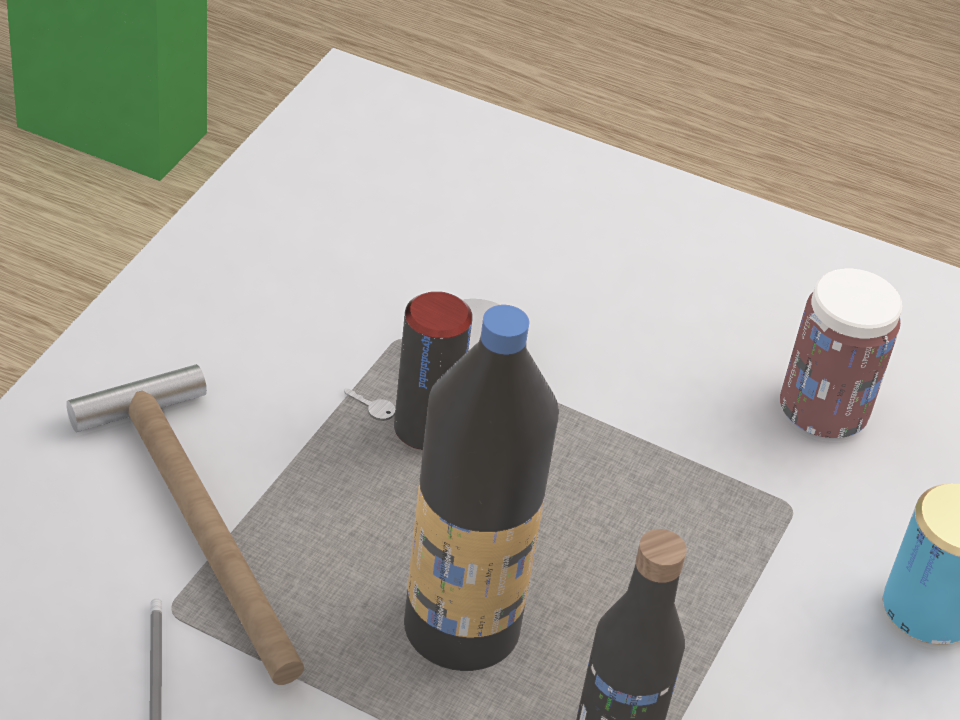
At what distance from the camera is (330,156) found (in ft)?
6.10

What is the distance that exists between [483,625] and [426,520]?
0.332ft

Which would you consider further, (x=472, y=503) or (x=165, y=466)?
(x=165, y=466)

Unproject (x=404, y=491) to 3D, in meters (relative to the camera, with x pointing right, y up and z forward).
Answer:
(-0.060, -0.105, 1.557)

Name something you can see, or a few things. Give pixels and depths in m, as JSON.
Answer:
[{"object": "bottle", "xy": [480, 498], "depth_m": 1.305}, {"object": "jar", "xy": [841, 353], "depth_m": 1.577}]

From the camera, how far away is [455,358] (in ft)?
4.99

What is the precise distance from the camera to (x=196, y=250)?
174.4cm

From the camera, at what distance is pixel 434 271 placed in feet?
5.76

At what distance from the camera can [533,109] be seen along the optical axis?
3.08m

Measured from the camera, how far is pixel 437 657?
1.43m

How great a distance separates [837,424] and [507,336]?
0.48 m

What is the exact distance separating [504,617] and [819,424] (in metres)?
0.38

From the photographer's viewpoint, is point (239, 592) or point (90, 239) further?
point (90, 239)

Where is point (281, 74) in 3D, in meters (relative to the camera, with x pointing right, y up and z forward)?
(-0.314, 0.451, 3.082)

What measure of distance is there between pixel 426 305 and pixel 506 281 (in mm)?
246

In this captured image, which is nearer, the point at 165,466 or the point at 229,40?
the point at 165,466

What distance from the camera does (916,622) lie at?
58.41 inches

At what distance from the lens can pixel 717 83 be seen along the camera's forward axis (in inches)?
125.22
